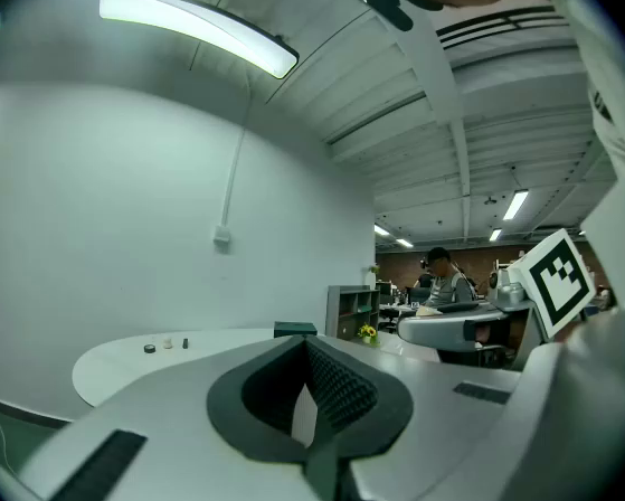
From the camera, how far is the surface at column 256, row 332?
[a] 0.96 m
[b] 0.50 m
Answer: a
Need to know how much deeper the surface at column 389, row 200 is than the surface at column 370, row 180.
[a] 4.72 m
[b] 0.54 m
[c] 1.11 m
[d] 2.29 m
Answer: b
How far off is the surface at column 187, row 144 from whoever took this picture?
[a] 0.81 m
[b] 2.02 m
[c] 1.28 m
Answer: a
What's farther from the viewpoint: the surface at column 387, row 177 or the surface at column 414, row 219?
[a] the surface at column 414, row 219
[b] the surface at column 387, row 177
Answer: a
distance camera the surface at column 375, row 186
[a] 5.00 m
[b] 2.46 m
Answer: b
